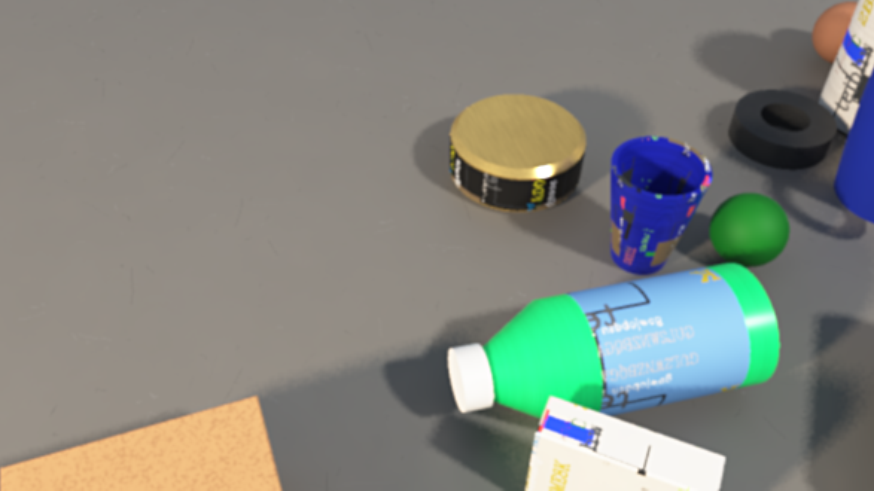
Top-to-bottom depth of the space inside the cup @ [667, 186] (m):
0.06
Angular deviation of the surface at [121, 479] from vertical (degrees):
90
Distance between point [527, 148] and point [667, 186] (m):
0.09
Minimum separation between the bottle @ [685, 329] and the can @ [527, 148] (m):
0.10
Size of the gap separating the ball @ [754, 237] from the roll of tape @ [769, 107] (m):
0.07
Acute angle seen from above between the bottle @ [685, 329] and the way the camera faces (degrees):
74
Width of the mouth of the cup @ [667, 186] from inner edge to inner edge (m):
0.05
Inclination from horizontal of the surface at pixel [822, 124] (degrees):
0
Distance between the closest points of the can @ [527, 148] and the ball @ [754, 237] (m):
0.08
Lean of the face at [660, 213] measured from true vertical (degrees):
8
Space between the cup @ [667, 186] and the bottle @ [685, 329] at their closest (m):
0.03
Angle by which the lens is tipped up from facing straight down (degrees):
45
